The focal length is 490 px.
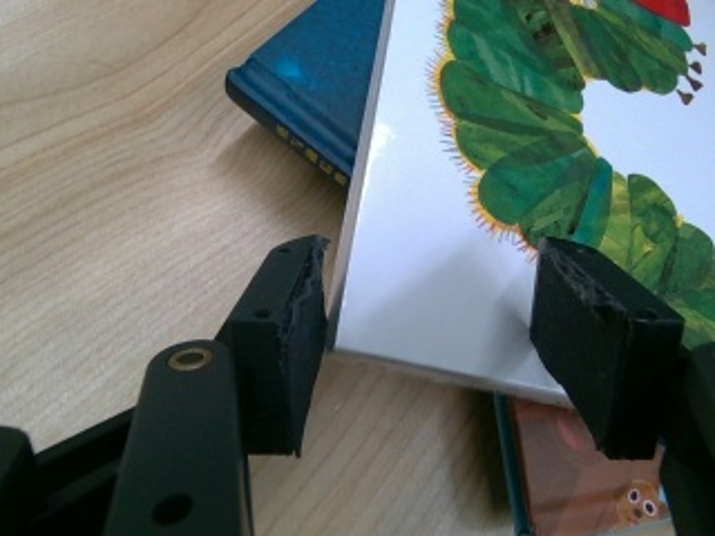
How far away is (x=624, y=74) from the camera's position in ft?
0.483

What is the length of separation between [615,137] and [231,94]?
10.8 cm

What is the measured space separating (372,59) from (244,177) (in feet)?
0.168

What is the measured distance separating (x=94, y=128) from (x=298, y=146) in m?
0.061

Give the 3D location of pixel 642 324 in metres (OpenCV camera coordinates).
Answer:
(0.038, 0.008, 0.063)

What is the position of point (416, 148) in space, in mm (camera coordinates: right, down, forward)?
(13, -25, 102)

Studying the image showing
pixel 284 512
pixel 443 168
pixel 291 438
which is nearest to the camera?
pixel 291 438

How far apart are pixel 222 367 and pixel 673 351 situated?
6.2 cm

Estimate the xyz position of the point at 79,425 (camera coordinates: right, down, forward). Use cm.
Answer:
(-6.5, 3.7, 11.7)

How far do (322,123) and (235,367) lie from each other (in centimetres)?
7.8

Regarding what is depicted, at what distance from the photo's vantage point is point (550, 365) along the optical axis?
86mm

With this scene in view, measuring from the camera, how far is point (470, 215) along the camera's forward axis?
0.326 ft

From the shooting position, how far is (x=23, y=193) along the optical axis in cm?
13.1

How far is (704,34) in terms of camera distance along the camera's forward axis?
0.169m

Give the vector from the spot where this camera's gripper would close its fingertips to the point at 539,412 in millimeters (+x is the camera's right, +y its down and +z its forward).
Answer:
(33, 37, 16)

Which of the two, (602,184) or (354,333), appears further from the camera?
(602,184)

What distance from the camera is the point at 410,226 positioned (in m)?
0.095

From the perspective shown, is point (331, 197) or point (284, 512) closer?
point (284, 512)

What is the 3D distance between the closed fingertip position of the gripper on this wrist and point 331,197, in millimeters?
55

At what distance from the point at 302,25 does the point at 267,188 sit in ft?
0.155

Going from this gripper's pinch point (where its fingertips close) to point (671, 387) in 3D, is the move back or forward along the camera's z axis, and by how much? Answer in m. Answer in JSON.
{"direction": "back", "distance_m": 0.045}

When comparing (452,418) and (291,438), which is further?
(452,418)

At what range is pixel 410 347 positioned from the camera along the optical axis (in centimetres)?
8.7

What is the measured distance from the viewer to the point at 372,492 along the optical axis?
12.9cm

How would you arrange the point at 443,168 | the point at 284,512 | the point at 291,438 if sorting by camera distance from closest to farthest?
the point at 291,438 → the point at 443,168 → the point at 284,512

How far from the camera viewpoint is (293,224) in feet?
0.485

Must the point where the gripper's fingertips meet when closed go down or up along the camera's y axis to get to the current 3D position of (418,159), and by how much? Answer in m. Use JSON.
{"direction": "up", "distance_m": 0.025}
